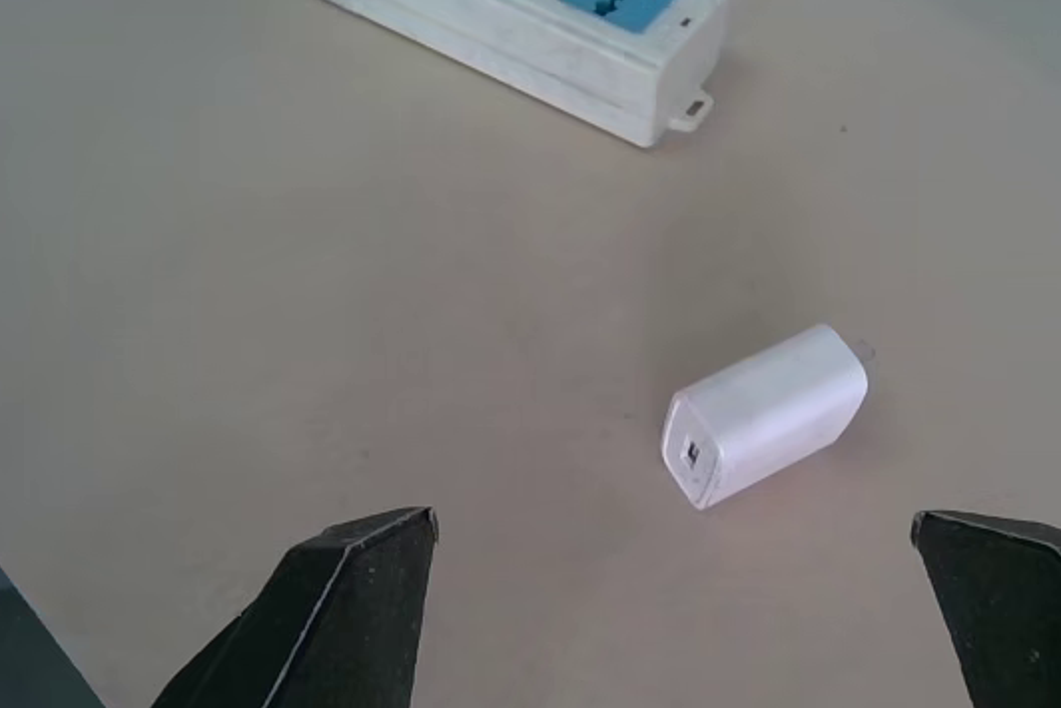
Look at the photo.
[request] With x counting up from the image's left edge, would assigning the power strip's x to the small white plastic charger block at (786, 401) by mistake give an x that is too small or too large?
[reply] too small
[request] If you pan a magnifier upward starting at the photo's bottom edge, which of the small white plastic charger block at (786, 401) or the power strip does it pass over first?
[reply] the small white plastic charger block
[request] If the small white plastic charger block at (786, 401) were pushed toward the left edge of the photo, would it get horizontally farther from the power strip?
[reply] no
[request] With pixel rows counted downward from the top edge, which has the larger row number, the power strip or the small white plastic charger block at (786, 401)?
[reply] the small white plastic charger block
